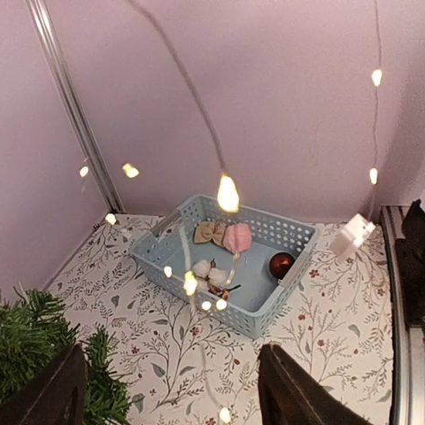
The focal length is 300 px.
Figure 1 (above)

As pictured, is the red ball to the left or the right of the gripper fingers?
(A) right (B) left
A
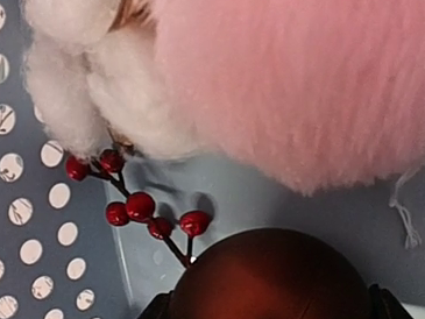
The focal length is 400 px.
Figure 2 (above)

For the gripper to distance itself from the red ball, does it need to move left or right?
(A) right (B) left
A
